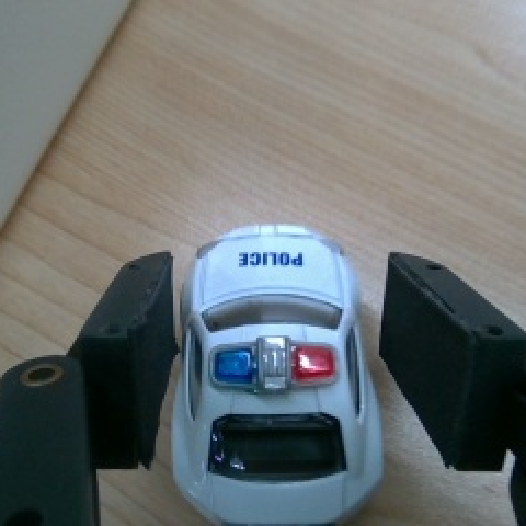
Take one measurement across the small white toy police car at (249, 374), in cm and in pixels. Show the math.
Real size ~ 3.2 cm
Opposite edges: (183, 374), (367, 374)
Size in pixels = 367 - 183 = 184 px
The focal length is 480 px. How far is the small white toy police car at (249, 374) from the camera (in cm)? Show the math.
Depth = focal length * real size / size in pixels = 480 * 3.2 / 184 = 8.3 cm
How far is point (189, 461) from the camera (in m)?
0.078
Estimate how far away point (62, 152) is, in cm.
14.4
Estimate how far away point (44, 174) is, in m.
0.142
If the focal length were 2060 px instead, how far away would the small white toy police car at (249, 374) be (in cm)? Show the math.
Depth = focal length * real size / size in pixels = 2060 * 3.2 / 184 = 35.8 cm
